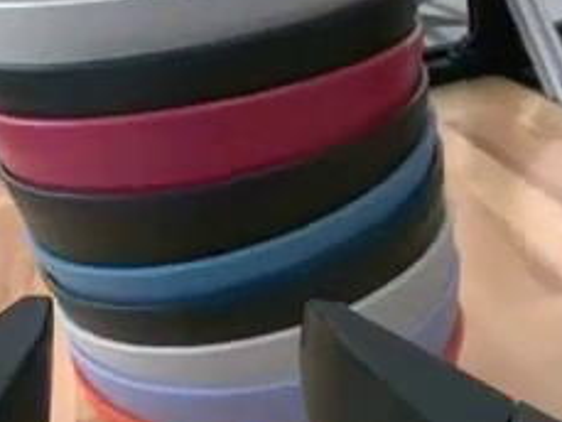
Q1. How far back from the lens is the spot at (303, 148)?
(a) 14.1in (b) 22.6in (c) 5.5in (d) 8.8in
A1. d

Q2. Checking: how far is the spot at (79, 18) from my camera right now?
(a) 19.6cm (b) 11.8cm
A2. a

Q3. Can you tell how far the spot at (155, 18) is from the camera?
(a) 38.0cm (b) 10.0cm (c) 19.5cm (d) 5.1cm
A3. c

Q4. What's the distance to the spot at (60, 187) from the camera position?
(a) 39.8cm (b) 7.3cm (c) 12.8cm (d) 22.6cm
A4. d

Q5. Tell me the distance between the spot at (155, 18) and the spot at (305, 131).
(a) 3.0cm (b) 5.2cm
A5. b

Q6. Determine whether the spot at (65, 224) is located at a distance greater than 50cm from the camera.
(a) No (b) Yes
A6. a

